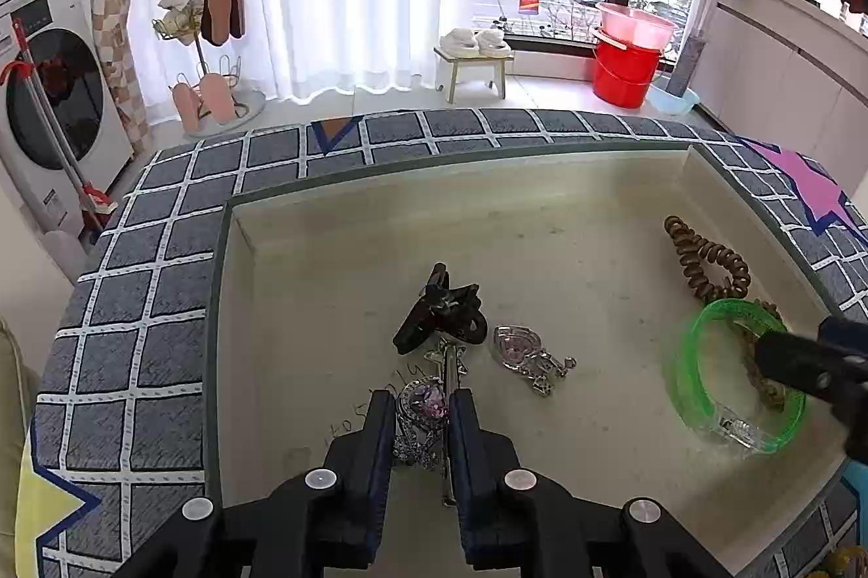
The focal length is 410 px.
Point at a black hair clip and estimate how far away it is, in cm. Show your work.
Pixel: (446, 309)
Edges: (414, 304), (480, 342)
Apparent size = sqrt((480 - 414)**2 + (342 - 304)**2) = 76 px
True size ~ 3.0 cm
Distance = focal length * true size / apparent size = 410 * 3.0 / 76 = 16.2 cm
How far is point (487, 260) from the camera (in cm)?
18.8
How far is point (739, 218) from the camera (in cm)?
19.4
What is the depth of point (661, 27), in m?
1.20
